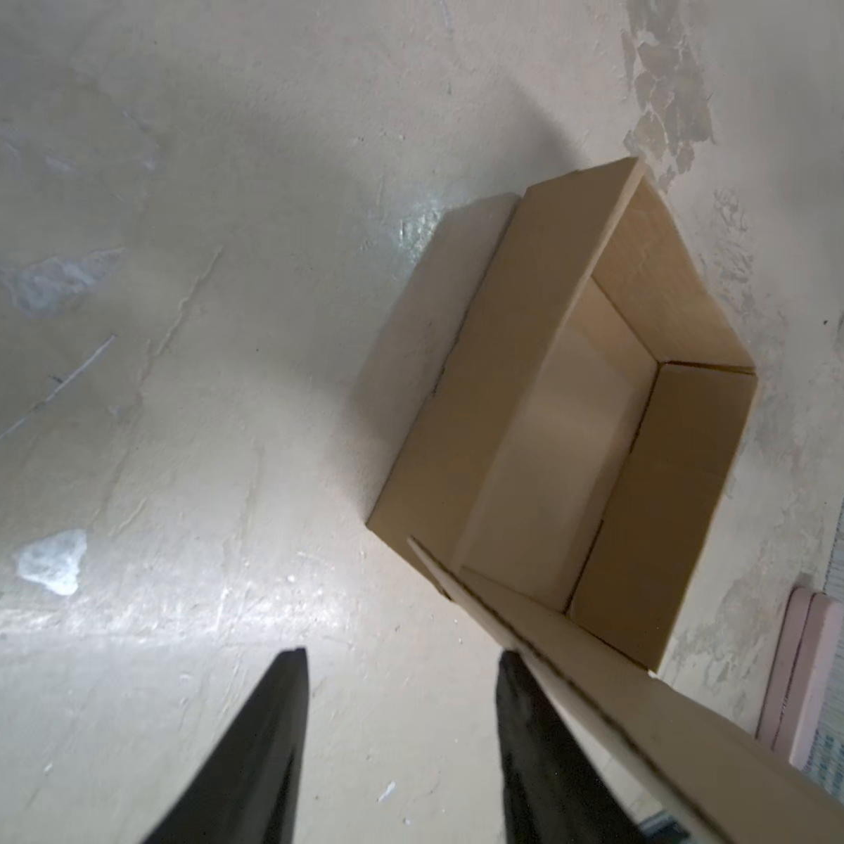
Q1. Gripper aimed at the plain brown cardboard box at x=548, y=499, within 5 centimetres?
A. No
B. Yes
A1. A. No

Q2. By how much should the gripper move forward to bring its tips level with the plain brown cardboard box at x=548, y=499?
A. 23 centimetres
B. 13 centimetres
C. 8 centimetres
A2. B. 13 centimetres

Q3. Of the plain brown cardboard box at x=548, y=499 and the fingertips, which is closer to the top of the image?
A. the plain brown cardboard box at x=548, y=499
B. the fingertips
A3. A. the plain brown cardboard box at x=548, y=499

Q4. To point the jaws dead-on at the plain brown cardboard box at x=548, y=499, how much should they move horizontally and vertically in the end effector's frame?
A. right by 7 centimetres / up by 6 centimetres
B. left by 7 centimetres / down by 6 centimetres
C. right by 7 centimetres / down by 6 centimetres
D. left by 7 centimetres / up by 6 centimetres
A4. C. right by 7 centimetres / down by 6 centimetres

